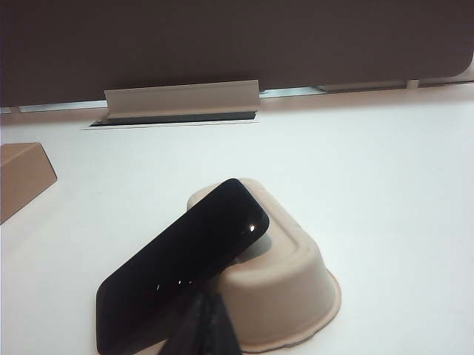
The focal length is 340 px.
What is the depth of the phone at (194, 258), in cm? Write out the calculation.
Physical size ~ 15.9 cm
Edges: (96, 341), (259, 205)
Apparent size = sqrt((259 - 96)**2 + (341 - 205)**2) = 212 px
Distance from the camera = focal length * physical size / apparent size = 340 * 15.9 / 212 = 25.5 cm
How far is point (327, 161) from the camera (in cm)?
49.0
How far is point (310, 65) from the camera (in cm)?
71.7
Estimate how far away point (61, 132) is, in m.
0.755
